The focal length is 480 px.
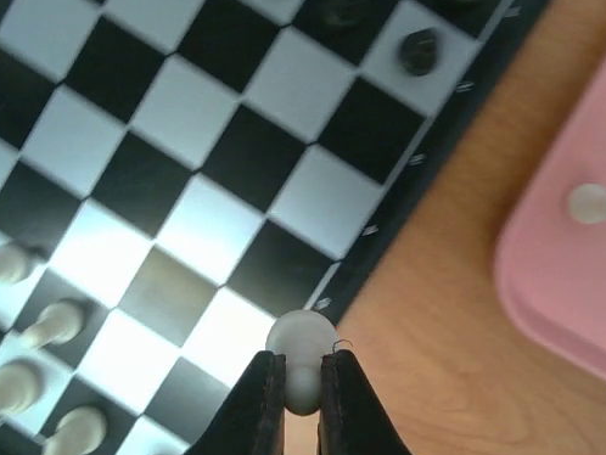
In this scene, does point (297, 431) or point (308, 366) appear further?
point (297, 431)

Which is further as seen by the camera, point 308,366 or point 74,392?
point 74,392

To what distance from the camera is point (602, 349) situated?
0.636 ft

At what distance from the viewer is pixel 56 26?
0.177 meters

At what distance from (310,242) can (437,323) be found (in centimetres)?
6.5

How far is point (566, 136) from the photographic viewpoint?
174 mm

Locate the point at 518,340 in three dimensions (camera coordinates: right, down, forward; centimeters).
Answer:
(8.9, 4.6, 19.9)

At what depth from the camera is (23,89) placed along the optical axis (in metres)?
0.181

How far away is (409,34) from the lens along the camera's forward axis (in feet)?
0.556

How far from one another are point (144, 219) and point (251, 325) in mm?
58

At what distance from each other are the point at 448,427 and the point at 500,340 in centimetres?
4.3

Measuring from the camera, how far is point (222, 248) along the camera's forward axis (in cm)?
18.4

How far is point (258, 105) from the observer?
177 mm

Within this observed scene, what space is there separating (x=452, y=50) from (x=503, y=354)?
0.407 ft

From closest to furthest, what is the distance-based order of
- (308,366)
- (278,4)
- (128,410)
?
(308,366) < (278,4) < (128,410)

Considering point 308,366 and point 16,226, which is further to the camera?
point 16,226

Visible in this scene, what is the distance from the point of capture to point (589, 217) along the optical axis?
17.9 cm

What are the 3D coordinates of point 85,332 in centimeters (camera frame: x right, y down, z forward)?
(-8.6, 4.2, 19.0)

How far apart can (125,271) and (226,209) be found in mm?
47

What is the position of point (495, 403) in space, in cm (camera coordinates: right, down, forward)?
(8.1, 7.4, 20.2)

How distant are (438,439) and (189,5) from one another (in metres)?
0.202

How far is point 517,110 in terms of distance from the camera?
7.42 inches

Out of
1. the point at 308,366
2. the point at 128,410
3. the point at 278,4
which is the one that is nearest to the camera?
the point at 308,366
